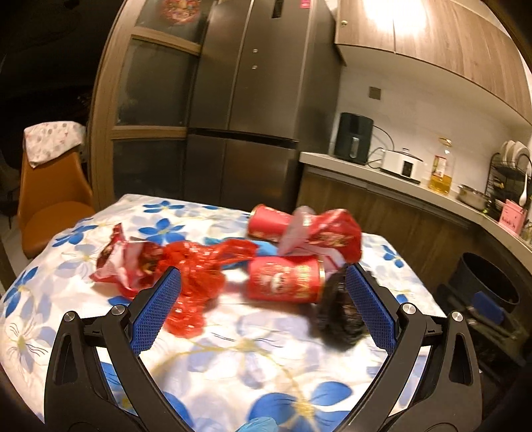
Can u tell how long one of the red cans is around 8.5 centimetres
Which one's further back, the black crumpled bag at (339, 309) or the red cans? the red cans
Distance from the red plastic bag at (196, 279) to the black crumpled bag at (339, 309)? around 14.7 centimetres
